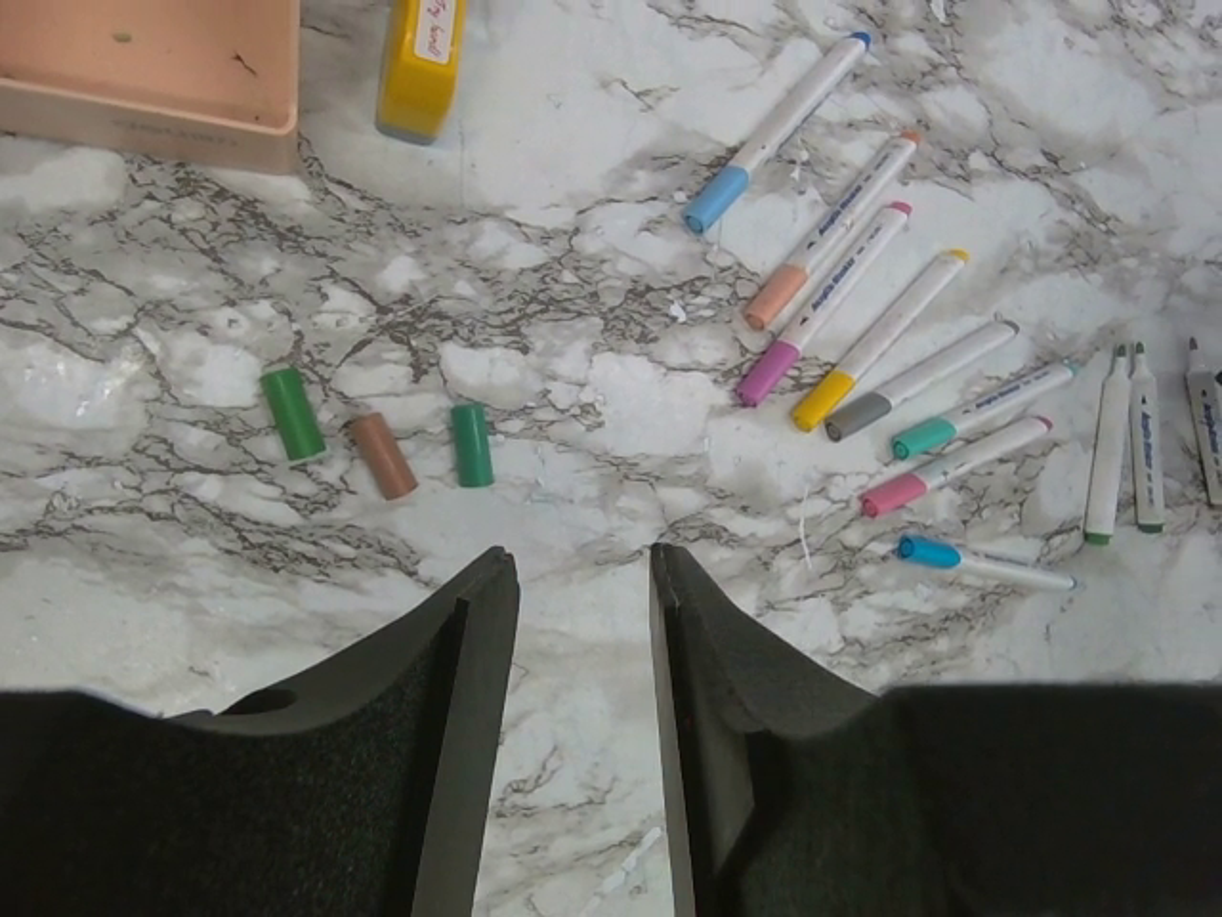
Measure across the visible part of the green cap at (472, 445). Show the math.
Real size ≈ 2.9 cm
Endpoints: (467, 406), (477, 485)
Apparent size = √((477 - 467)² + (485 - 406)²) = 80 px
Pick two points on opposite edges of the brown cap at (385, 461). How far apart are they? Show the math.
Real size ≈ 3.1 cm
Endpoints: (363, 416), (402, 495)
Apparent size = √((402 - 363)² + (495 - 416)²) = 88 px
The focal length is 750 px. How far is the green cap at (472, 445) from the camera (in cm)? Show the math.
Distance from the camera = focal length · real size / apparent size = 750 · 2.9 / 80 = 27.2 cm
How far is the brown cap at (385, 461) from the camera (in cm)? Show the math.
Distance from the camera = focal length · real size / apparent size = 750 · 3.1 / 88 = 26.4 cm
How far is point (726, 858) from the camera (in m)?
0.07
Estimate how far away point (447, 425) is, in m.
0.28
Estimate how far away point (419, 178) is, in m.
0.27
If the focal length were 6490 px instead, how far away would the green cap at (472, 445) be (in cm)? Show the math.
Distance from the camera = focal length · real size / apparent size = 6490 · 2.9 / 80 = 235.3 cm
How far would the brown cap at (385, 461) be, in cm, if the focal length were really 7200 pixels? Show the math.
Distance from the camera = focal length · real size / apparent size = 7200 · 3.1 / 88 = 253.6 cm
